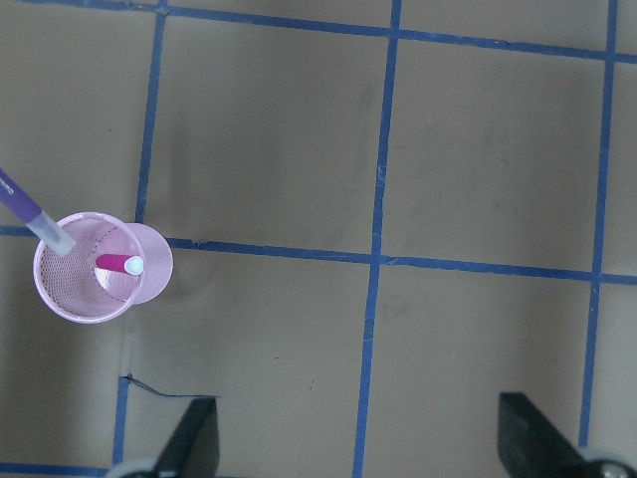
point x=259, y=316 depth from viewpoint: 47.9 cm
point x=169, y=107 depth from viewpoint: 47.9 cm
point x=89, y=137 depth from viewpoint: 47.5 cm
